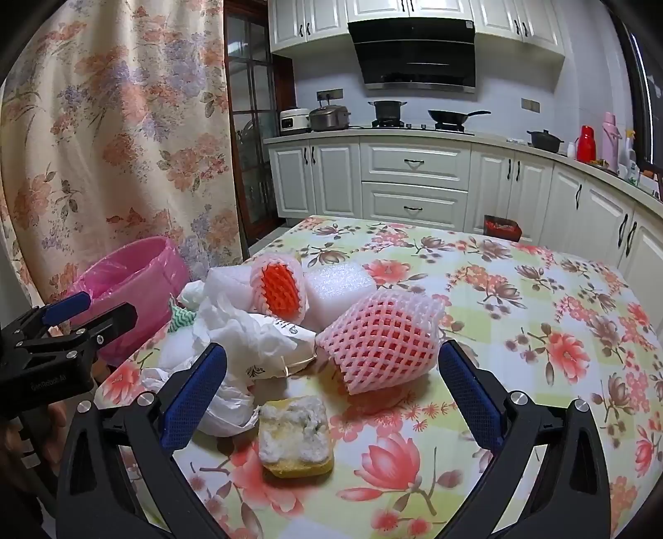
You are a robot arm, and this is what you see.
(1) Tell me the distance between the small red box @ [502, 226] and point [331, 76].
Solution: Approx. 1874 mm
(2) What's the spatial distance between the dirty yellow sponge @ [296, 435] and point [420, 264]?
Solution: Approx. 319 mm
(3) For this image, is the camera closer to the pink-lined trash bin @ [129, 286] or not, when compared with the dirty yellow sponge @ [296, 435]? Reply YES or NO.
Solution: NO
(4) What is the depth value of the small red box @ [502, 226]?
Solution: Approx. 1289 mm
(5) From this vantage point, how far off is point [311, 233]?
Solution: Approx. 532 mm
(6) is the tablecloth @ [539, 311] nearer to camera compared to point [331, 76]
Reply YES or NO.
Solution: YES
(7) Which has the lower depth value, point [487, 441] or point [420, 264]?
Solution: Point [487, 441]
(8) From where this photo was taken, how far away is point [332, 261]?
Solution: Approx. 429 mm
